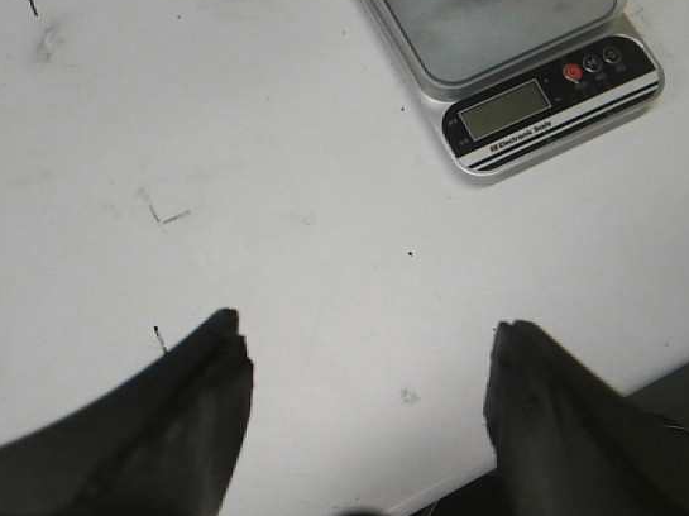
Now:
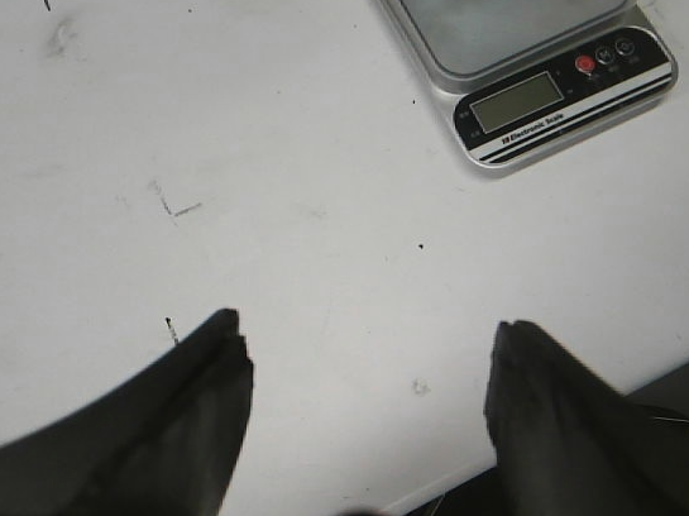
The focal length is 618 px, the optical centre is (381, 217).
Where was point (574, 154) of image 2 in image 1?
[562, 162]
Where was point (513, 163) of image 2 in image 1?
[502, 171]
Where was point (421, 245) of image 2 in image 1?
[410, 253]
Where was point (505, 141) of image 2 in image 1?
[493, 148]
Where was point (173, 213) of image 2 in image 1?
[162, 220]
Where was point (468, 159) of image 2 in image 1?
[457, 167]
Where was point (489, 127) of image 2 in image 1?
[478, 134]
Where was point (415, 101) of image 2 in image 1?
[404, 109]
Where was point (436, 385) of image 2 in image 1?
[426, 392]
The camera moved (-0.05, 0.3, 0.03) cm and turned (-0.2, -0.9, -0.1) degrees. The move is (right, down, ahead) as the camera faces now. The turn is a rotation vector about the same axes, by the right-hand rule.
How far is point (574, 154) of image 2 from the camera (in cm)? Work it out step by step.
In image 1: (562, 162)
Lens distortion: small
With the camera's turn undone = (562, 162) rotated by (0.2, 0.9, 0.1) degrees = (573, 160)
Shift in y = 160 - 154 = 6 px, too small to triangulate
Estimated depth ~ 38.7 cm
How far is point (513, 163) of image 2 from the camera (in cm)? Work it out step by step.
In image 1: (502, 171)
Lens distortion: small
With the camera's turn undone = (502, 171) rotated by (0.2, 0.9, 0.1) degrees = (512, 169)
Shift in y = 169 - 163 = 6 px, too small to triangulate
Estimated depth ~ 36.9 cm
